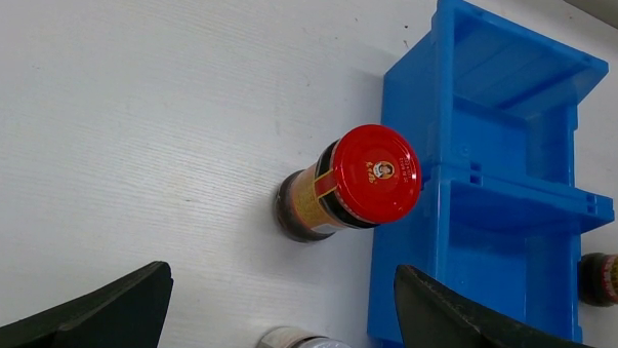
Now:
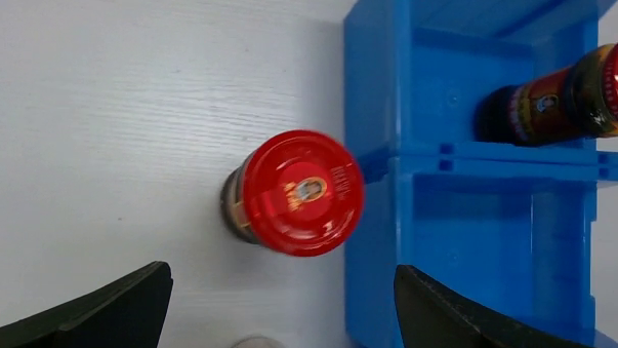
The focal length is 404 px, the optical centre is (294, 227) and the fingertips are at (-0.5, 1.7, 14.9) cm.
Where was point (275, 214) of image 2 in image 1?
[358, 183]
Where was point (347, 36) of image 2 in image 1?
[386, 88]
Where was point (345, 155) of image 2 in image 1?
[409, 150]
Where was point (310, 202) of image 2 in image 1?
[383, 179]
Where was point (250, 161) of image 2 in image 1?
[340, 141]
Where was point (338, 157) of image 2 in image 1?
[405, 150]
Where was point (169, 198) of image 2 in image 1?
[231, 190]
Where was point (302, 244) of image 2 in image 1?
[375, 211]
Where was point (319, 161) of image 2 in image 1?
[391, 150]
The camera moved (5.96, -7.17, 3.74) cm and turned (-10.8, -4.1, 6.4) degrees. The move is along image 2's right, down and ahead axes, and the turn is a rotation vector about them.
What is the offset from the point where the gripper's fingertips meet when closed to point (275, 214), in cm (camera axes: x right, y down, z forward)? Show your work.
Same point in image 1: (358, 183)
Lens distortion: small
With the camera's turn undone = (358, 183) rotated by (10.8, 4.1, -6.4) degrees = (381, 93)
Disparity in y = 93 - 214 = -121 px
Pixels from centre = 93 - 227 = -134 px
Depth = (focal length * move down - pixels from centre * move ahead) / disparity = (404 * (-7.17) - (-134) * 3.74) / (-121) = (-2896.68 - (-501.16)) / (-121) = -2395.52 / (-121) = 19.8 cm
Right of the camera = (x - centre x) * depth / focal length = (275 - 294) * 19.8 / 404 = -0.9 cm
Down from the camera = (y - centre y) * depth / focal length = (214 - 227) * 19.8 / 404 = -0.6 cm
From the fingertips = (right, down, depth) - fingertips = (-0.9, -0.6, 19.8) - (-0.5, 1.7, 14.9) = (-0.4, -2.3, 4.9) cm
Between the fingers? no
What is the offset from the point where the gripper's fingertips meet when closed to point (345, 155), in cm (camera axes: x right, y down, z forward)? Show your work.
Same point in image 1: (409, 150)
Lens distortion: small
With the camera's turn undone = (409, 150) rotated by (10.8, 4.1, -6.4) degrees = (434, 49)
Disparity in y = 49 - 155 = -106 px
Pixels from centre = 49 - 227 = -178 px
Depth = (focal length * move down - pixels from centre * move ahead) / disparity = (404 * (-7.17) - (-178) * 3.74) / (-106) = (-2896.68 - (-665.72)) / (-106) = -2230.96 / (-106) = 21.0 cm
Right of the camera = (x - centre x) * depth / focal length = (345 - 294) * 21.0 / 404 = 2.7 cm
Down from the camera = (y - centre y) * depth / focal length = (155 - 227) * 21.0 / 404 = -3.7 cm
From the fingertips = (right, down, depth) - fingertips = (2.7, -3.7, 21.0) - (-0.5, 1.7, 14.9) = (3.2, -5.4, 6.1) cm
Between the fingers? no
